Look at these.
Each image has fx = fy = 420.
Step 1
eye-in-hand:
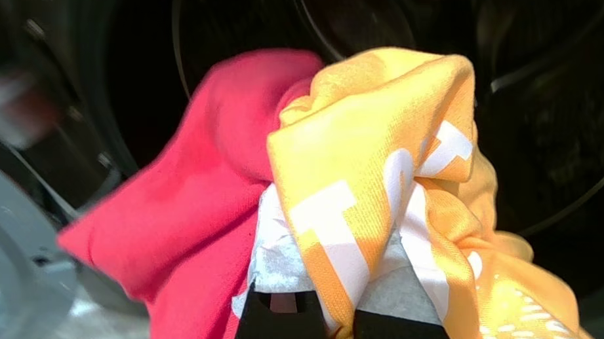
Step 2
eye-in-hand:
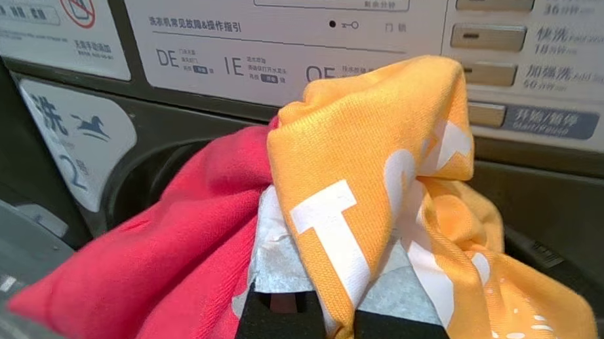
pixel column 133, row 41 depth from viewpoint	26.7 centimetres.
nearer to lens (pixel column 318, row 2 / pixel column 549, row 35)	Pixel column 549, row 35.
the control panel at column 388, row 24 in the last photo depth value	19.2 centimetres.
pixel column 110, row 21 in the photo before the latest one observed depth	27.0 centimetres.
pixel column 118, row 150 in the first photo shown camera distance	35.4 centimetres.
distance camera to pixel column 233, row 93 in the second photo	25.1 centimetres.
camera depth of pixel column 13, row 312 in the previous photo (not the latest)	40.2 centimetres.
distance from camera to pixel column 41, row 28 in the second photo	30.3 centimetres.
